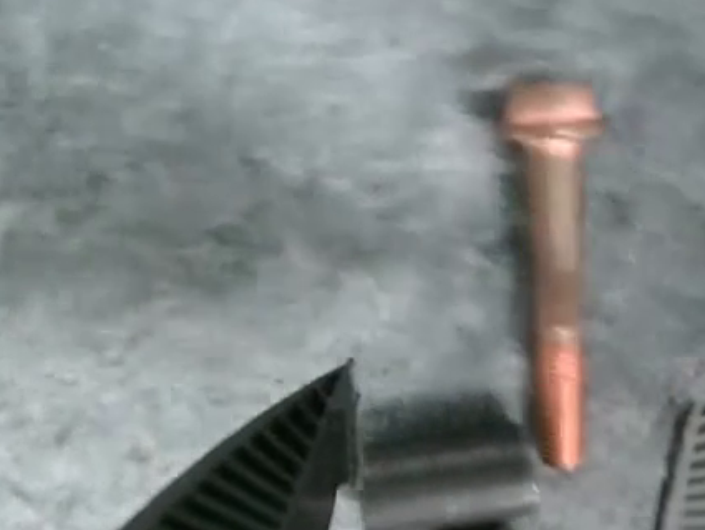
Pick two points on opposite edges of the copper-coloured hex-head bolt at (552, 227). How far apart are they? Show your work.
Physical span ≈ 7.5 cm
Edges: (552, 83), (552, 466)
Span in the image = 466 - 83 = 383 px
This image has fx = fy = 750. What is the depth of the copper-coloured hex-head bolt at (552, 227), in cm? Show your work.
Distance = focal length · physical span / span in the image = 750 · 7.5 / 383 = 14.7 cm
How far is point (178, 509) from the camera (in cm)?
9.6
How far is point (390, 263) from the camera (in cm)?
15.0
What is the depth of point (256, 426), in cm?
11.3
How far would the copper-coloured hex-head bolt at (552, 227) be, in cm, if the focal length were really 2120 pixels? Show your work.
Distance = focal length · physical span / span in the image = 2120 · 7.5 / 383 = 41.5 cm
